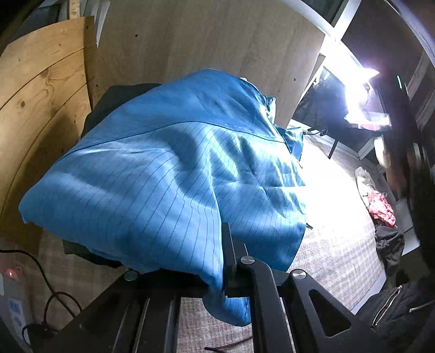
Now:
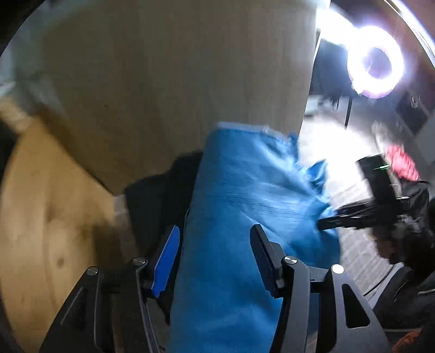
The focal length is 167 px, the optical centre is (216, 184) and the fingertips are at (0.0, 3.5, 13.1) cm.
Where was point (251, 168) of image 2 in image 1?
[219, 83]
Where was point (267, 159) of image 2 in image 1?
[239, 88]
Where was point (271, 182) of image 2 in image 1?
[235, 99]
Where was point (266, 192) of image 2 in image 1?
[227, 102]
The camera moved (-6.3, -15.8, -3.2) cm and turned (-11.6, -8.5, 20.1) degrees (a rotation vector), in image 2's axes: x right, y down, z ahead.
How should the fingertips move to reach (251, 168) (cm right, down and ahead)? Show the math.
Same point in image 1: (219, 83)
Lens distortion: too large to triangulate
Estimated depth: about 23.1 cm
Right of the camera = (x - centre x) * depth / focal length = (251 - 216) * 23.1 / 167 = 4.8 cm
Down from the camera = (y - centre y) * depth / focal length = (168 - 184) * 23.1 / 167 = -2.2 cm
Offset = (right, down, depth) - fingertips = (4.8, -2.2, 23.1) - (0.0, 3.5, 13.1) = (4.8, -5.7, 10.0) cm
Would closing now pinch that exact spot? no
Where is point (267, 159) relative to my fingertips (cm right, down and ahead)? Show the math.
Same point in image 1: (239, 88)
Lens distortion: too large to triangulate
Estimated depth: about 23.6 cm
Right of the camera: about 7.6 cm
Down from the camera: about -3.7 cm
Offset = (right, down, depth) - fingertips = (7.6, -3.7, 23.6) - (0.0, 3.5, 13.1) = (7.6, -7.2, 10.5) cm
Would closing now pinch that exact spot? no
